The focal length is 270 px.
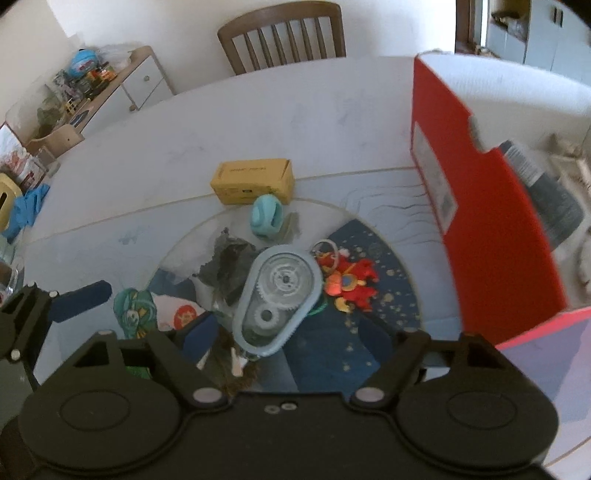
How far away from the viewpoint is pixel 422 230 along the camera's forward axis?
0.694 feet

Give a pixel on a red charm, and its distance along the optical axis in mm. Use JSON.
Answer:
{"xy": [349, 282], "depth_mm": 189}

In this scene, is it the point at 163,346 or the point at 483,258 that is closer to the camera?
the point at 163,346

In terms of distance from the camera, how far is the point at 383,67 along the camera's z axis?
0.353 meters

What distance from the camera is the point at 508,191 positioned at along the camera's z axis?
0.097 m

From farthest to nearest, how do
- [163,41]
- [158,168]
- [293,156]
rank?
[163,41], [158,168], [293,156]

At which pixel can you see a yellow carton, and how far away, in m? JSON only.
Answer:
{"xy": [253, 181], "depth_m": 0.237}

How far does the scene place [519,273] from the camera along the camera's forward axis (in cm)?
9.4

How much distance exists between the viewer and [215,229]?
26.0cm

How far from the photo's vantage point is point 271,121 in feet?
1.084

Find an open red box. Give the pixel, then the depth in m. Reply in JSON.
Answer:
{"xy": [480, 229], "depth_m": 0.133}

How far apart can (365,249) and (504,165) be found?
0.434 feet

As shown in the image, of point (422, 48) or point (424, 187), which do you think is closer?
point (424, 187)

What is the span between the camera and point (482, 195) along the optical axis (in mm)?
123

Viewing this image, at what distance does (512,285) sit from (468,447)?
0.102 metres

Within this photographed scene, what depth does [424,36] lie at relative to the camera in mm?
790

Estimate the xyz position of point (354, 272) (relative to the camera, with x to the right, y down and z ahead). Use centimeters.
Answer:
(4.7, 1.5, 19.3)

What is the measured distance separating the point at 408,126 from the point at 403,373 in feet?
0.975

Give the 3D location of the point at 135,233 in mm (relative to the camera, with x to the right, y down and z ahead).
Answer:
(-183, -21, 290)

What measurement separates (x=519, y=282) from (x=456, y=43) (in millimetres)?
3176

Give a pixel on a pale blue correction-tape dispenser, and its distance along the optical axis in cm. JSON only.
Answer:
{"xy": [277, 299], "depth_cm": 18.7}
